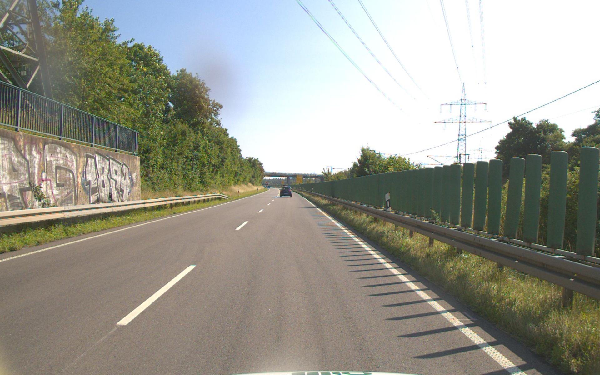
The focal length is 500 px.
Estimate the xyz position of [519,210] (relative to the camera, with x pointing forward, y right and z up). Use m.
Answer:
(7.77, 3.30, -0.38)

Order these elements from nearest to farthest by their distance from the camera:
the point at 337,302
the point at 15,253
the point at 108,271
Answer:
the point at 337,302, the point at 108,271, the point at 15,253

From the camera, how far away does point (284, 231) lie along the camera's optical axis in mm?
16858

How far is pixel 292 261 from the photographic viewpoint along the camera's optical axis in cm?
1022

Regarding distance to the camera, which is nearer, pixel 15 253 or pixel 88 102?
pixel 15 253

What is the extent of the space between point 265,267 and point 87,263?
11.3 feet

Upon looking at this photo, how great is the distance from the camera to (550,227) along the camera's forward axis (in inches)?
261

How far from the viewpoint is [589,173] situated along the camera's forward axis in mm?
5850

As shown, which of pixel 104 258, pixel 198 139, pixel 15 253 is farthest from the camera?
pixel 198 139

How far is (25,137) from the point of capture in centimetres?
1340

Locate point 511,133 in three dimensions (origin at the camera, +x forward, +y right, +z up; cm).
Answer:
(7851, 3208, 761)

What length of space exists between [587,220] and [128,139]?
783 inches

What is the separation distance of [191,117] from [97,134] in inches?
1448

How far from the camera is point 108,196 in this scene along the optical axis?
763 inches

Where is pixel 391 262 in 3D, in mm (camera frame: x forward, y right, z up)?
(10175, 1738, -1501)

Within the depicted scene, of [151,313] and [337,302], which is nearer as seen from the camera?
[151,313]

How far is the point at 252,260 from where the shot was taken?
401 inches

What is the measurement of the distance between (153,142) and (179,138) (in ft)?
20.7

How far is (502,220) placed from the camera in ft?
27.8

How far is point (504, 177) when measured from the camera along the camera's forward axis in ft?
27.7

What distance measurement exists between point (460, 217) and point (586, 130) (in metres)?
65.8

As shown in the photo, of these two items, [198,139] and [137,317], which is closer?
[137,317]

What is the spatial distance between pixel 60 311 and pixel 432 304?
4663 millimetres
